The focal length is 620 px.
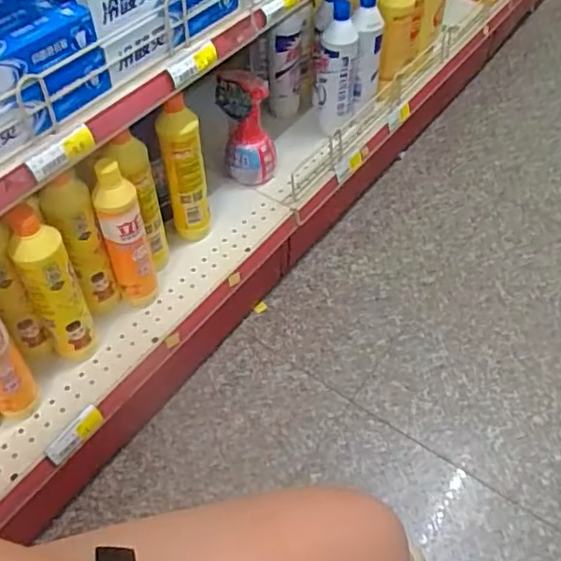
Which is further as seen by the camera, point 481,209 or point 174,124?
point 481,209

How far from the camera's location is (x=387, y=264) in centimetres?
120.1

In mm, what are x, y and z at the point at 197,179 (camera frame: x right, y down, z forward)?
(-122, -146, 886)

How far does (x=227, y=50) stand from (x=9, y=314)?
42.9 cm

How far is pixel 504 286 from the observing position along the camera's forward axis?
3.848 feet

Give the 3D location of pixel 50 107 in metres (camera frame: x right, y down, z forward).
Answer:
(-0.235, -0.176, 0.618)

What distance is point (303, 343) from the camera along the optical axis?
107.5 cm

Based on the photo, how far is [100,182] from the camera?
0.72 m

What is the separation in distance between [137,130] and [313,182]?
13.19 inches

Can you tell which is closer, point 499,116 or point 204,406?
point 204,406

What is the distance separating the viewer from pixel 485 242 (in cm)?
124.5

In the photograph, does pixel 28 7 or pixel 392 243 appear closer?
pixel 28 7

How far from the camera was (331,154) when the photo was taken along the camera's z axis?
3.609 ft

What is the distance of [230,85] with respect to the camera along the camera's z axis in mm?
953

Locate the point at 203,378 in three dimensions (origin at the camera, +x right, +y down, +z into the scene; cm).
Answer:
(-13.1, 16.3, 102.9)

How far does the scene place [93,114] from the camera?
0.66 meters

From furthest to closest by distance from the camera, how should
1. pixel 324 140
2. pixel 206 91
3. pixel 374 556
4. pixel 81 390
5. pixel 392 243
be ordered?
pixel 392 243 → pixel 324 140 → pixel 206 91 → pixel 81 390 → pixel 374 556

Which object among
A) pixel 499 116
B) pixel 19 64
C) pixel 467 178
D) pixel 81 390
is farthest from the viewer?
pixel 499 116

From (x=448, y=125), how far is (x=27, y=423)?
118.6 centimetres

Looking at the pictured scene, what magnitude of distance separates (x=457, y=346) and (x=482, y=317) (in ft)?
0.28

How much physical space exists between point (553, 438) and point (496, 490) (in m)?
0.14

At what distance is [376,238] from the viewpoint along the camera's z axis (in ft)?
4.11

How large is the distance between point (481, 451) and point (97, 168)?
2.290 feet
